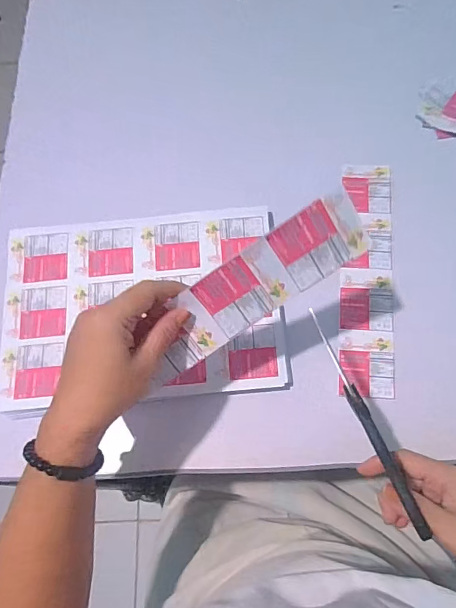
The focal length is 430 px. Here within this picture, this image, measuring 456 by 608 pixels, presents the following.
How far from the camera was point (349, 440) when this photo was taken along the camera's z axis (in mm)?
409

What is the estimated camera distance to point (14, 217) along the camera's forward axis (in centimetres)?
54.2

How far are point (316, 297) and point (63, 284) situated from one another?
11.04 inches

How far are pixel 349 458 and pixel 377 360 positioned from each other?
0.106 m

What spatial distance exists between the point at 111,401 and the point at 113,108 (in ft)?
1.550

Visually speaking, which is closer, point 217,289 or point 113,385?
point 113,385

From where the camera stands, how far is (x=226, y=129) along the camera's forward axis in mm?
659

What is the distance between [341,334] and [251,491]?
0.232m

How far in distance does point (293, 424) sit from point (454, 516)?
0.576ft

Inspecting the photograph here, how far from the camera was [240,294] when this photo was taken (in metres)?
0.356

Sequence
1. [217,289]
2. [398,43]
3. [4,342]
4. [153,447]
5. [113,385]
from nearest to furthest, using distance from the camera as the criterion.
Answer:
[113,385] → [217,289] → [153,447] → [4,342] → [398,43]

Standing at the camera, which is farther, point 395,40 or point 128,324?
point 395,40

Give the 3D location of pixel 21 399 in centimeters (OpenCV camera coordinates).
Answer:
(-21.1, 10.1, 44.6)

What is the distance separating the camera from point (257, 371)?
16.97 inches

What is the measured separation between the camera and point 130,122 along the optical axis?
63.9cm

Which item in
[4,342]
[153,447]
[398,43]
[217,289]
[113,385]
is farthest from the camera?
[398,43]

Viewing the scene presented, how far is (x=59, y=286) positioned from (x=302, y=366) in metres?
0.281

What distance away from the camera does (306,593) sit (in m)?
0.270

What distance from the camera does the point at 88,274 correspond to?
1.621 ft

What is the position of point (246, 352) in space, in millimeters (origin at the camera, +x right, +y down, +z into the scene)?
(20, 53, 438)

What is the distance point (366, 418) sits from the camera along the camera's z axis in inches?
12.61

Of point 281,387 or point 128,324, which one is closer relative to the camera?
point 128,324

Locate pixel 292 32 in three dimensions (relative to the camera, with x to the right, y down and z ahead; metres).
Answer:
(0.096, -0.382, 0.661)
